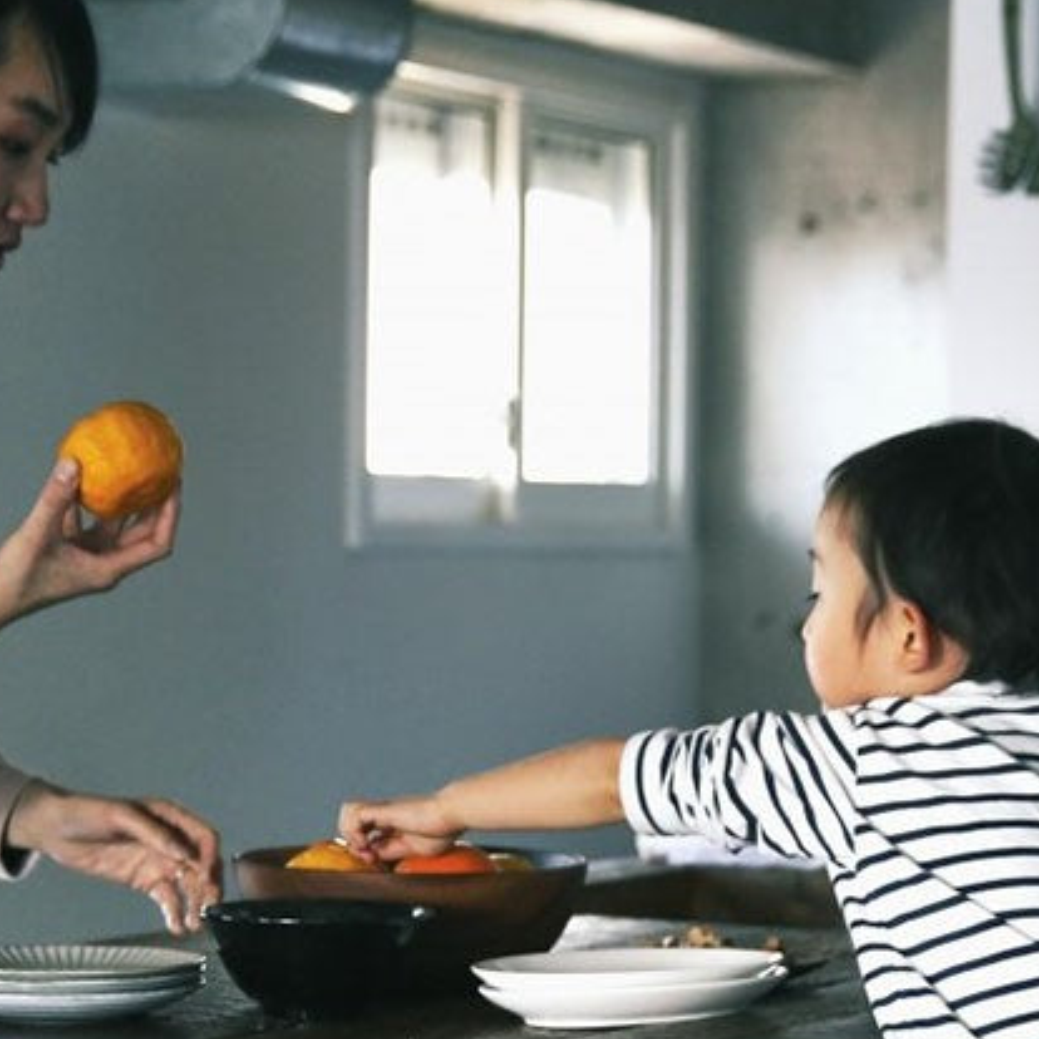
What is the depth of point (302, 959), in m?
2.400
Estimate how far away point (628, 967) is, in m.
2.412
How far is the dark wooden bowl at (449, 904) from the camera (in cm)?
249.0
